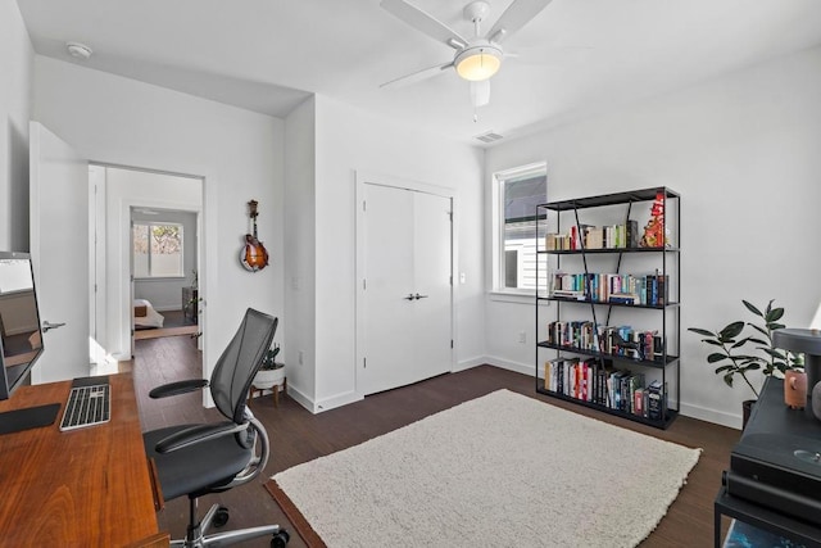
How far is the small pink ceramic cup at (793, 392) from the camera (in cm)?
172.0
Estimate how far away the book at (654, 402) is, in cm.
287.9
